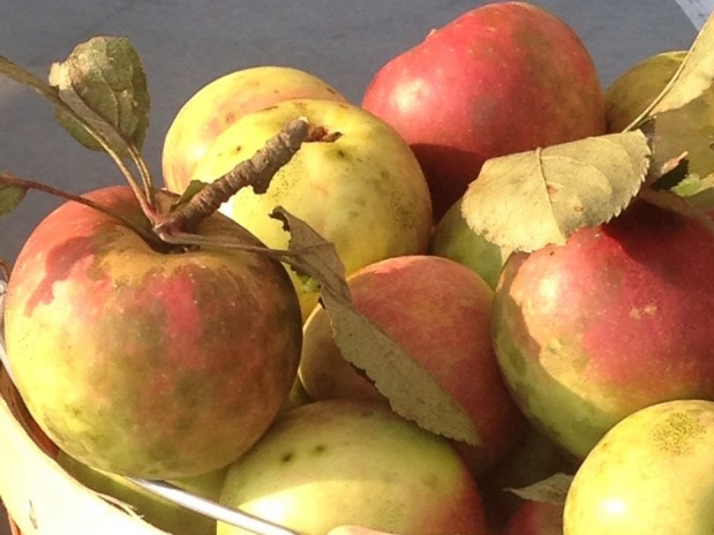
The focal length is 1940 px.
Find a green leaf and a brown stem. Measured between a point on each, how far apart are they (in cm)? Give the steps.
Green leaf: pixel (374, 343), depth ≈ 50.8 cm
Brown stem: pixel (242, 178), depth ≈ 49.1 cm
Difference across the image ≈ 5.2 cm
Depth difference = 50.8 - 49.1 = 1.7 cm
Total distance = √(difference across the image² + depth difference²) = √(5.2² + 1.7²) = 5.5 cm
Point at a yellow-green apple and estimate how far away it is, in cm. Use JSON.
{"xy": [634, 319], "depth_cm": 51.0}
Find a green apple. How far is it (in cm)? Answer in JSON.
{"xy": [704, 494], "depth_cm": 47.1}
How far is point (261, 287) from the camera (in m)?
0.500
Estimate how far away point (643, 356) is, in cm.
51.0
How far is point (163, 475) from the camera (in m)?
0.508
